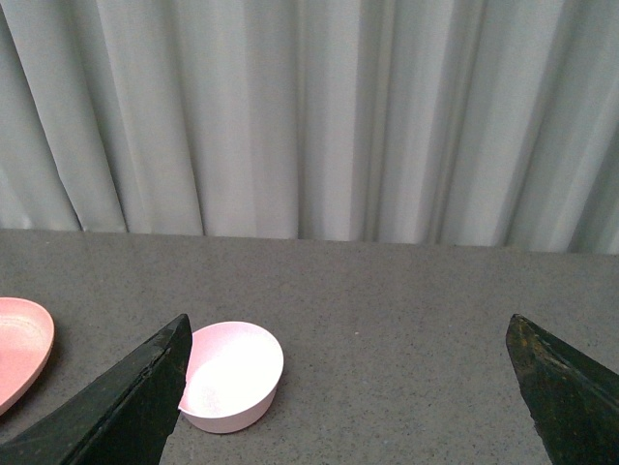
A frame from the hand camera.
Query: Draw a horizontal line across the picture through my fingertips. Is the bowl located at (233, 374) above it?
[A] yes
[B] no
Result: B
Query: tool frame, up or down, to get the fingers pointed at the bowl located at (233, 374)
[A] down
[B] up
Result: A
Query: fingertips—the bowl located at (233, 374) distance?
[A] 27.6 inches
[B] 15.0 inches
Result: B
